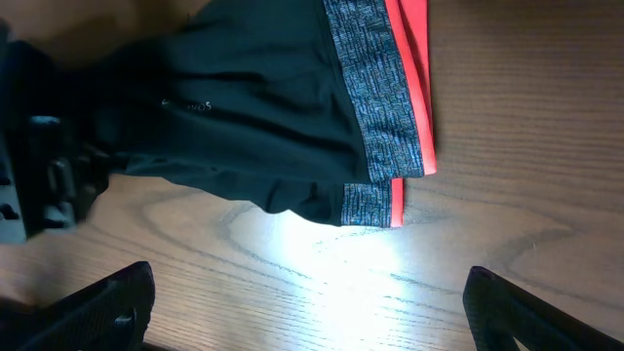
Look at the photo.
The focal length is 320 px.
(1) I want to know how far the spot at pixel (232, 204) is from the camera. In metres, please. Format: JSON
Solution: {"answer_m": 0.291}
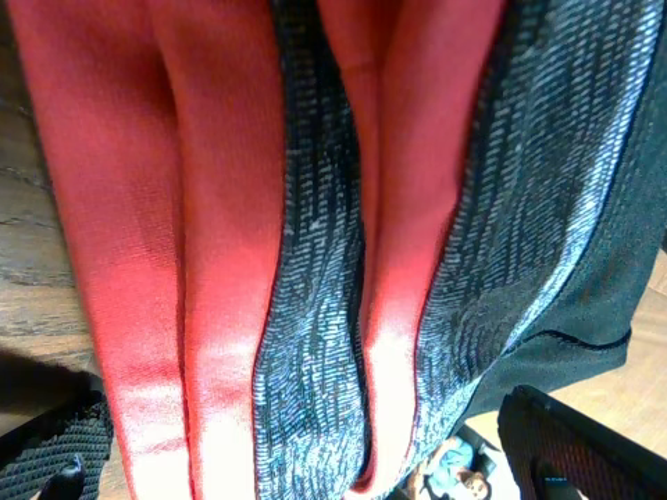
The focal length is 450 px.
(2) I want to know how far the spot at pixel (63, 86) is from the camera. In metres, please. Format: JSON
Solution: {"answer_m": 0.053}
